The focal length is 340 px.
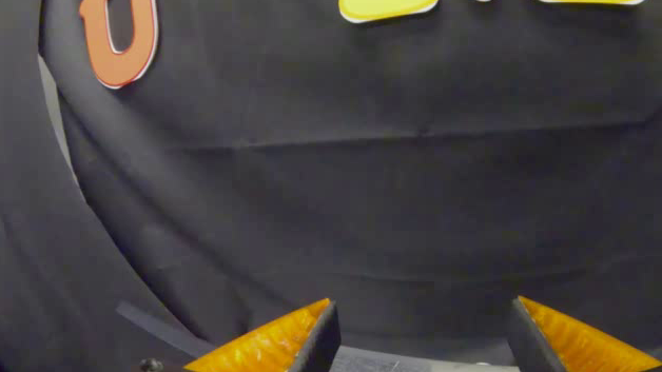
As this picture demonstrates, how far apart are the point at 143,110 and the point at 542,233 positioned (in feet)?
2.464

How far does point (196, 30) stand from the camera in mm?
451

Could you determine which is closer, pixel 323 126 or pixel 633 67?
pixel 633 67

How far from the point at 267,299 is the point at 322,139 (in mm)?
528

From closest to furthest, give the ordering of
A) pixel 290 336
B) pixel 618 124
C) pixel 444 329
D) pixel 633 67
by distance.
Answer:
pixel 290 336
pixel 633 67
pixel 618 124
pixel 444 329

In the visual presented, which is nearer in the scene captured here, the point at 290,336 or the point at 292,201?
the point at 290,336

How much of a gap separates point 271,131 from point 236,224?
0.847 feet

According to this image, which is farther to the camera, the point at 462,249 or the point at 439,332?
the point at 439,332

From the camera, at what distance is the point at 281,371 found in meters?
0.096

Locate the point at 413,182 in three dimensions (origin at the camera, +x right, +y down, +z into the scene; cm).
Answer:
(11.2, -0.5, 45.2)

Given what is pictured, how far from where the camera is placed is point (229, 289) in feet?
2.747

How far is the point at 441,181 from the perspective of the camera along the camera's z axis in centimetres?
43.5

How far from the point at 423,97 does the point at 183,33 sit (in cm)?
40.7

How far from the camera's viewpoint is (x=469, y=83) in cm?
34.8

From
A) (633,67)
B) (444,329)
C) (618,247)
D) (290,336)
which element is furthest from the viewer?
(444,329)

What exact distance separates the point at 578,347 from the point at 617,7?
39.9cm

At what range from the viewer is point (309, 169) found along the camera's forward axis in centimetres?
50.4

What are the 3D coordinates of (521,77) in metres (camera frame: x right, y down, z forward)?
(0.207, -0.143, 0.320)

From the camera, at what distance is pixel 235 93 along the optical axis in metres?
0.482

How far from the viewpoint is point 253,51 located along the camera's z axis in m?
0.432

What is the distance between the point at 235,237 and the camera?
0.679 meters

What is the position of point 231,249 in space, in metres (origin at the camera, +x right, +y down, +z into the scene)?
(-0.225, 0.155, 0.711)

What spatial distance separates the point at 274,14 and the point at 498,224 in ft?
1.502
